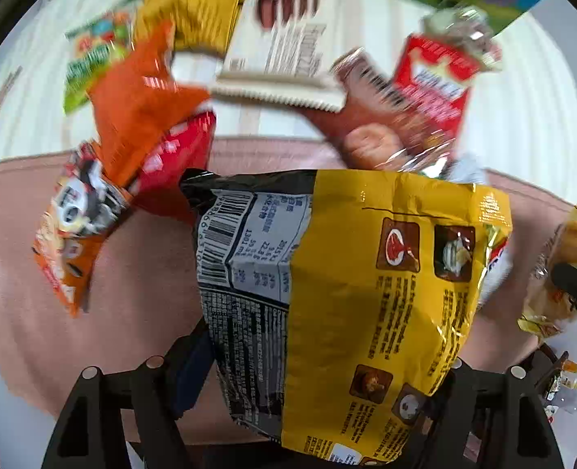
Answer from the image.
<question>At what distance from the camera does the brown pack located at [366, 122] appear? [inches] Format: JSON</question>
<answer>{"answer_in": 7.6}</answer>
<question>how far away is the red pack located at [435, 85] from the camera in this shot
[inches] Format: JSON</question>
<answer>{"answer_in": 7.7}</answer>
<question>What depth does the camera see the point at [394, 358] at? [inches] Format: JSON</question>
<answer>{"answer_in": 2.5}</answer>
<question>How far from the point at [371, 201] is the point at [394, 358]? [inches] Format: JSON</question>
<answer>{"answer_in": 1.9}</answer>
